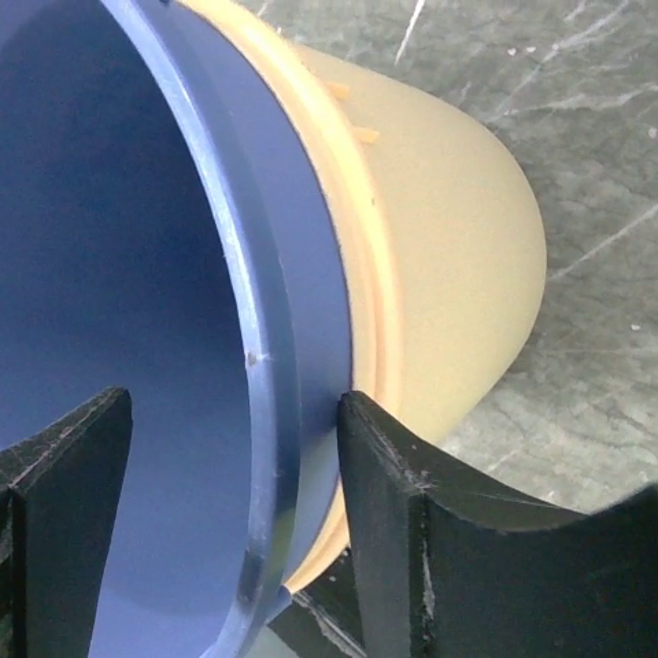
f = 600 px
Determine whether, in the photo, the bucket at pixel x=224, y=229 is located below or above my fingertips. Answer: above
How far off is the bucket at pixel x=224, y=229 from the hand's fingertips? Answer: 47 millimeters
